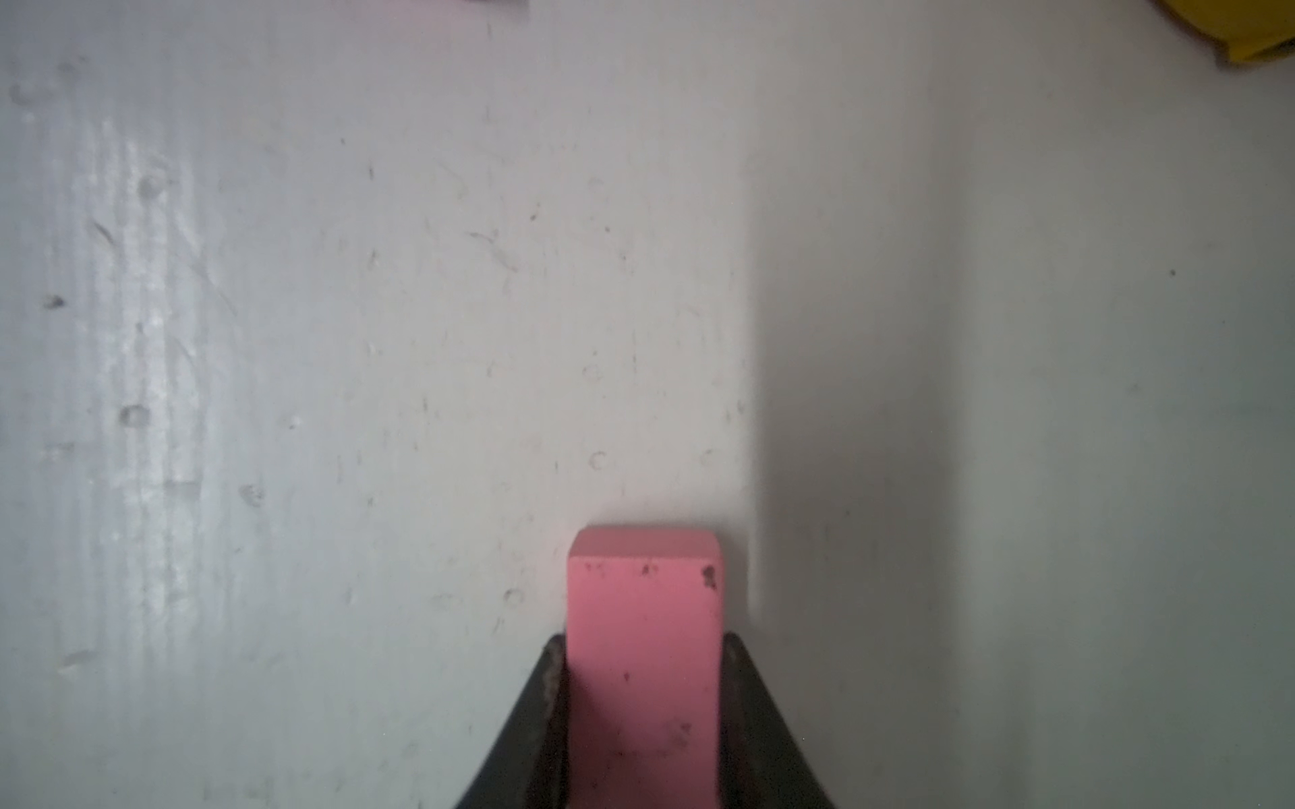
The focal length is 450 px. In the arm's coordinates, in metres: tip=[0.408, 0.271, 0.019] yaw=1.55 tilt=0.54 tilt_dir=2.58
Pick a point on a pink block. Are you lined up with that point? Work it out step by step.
Pink block: at (643, 596)
Where the gripper would land: (646, 658)
Offset right in the picture ≈ -0.004 m
Offset up in the picture ≈ 0.017 m
Picture right, in the arm's axes = (cos(yaw), sin(yaw)) = (cos(1.55), sin(1.55)) = (0.021, 1.000)
Picture up, in the arm's axes = (-sin(yaw), cos(yaw)) = (-1.000, 0.021)
Move = offset right × picture right + offset up × picture up = -0.004 × (0.021, 1.000) + 0.017 × (-1.000, 0.021) = (-0.017, -0.004) m
Goal = tip + move = (0.408, 0.271) + (-0.017, -0.004) = (0.391, 0.267) m
Distance to move = √((-0.017)² + (-0.004)²) = 0.017 m
Lined up (within 0.02 m)? 0.017 < 0.02, so yes
